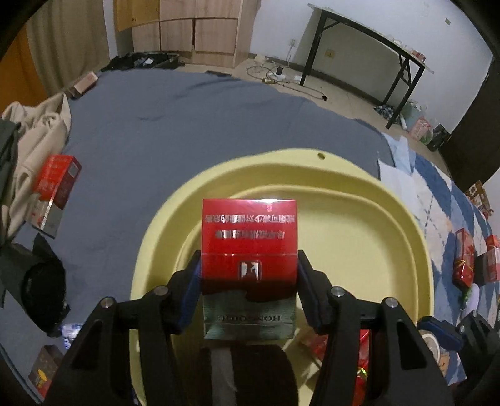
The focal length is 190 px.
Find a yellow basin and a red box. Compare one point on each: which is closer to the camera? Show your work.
Yellow basin: pixel (358, 234), depth ≈ 15.8 cm
Red box: pixel (249, 239), depth ≈ 9.8 cm
Comparison: 9.8 < 15.8
Closer: red box
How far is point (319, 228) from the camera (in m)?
0.158
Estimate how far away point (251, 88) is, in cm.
24.5
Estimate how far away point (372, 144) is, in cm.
23.3
